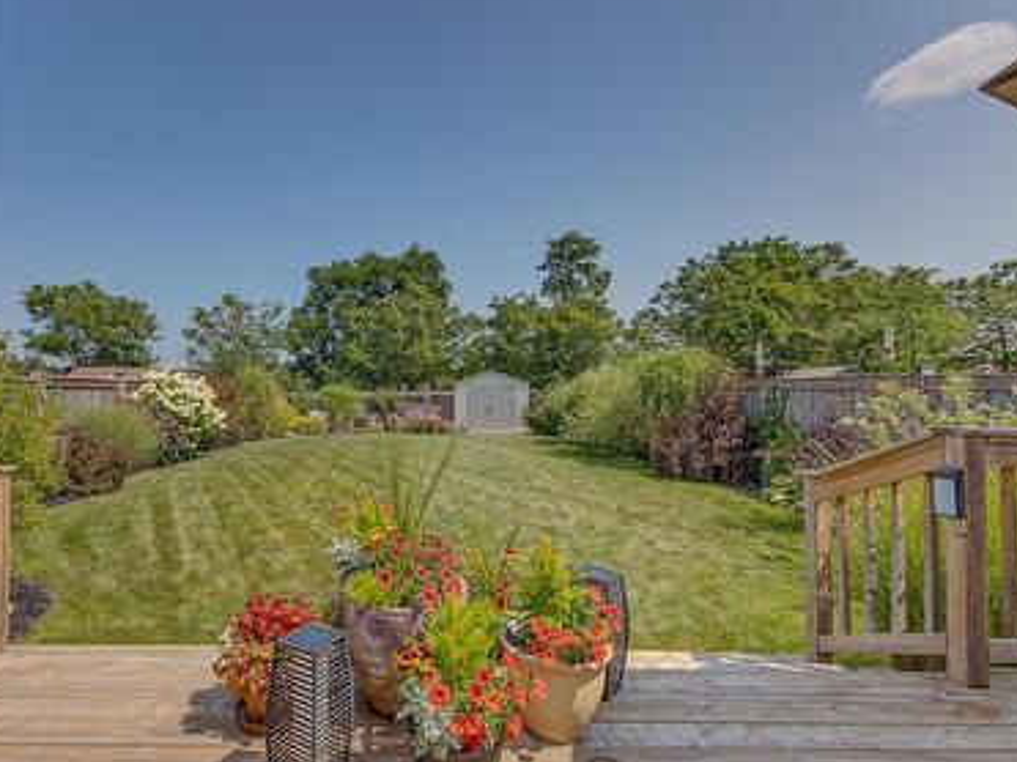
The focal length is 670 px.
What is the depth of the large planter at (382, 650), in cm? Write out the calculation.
Edge pixels: (383, 607), (383, 717)
Real size ≈ 35.5 cm
Size in pixels = 717 − 607 = 110 px
Depth = focal length × real size ÷ size in pixels = 670 × 35.5 ÷ 110 = 216.2 cm
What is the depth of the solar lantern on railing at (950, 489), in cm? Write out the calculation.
Edge pixels: (947, 465), (948, 519)
Real size ≈ 19.5 cm
Size in pixels = √((948 − 947)² + (519 − 465)²) = 54 px
Depth = focal length × real size ÷ size in pixels = 670 × 19.5 ÷ 54 = 241.9 cm
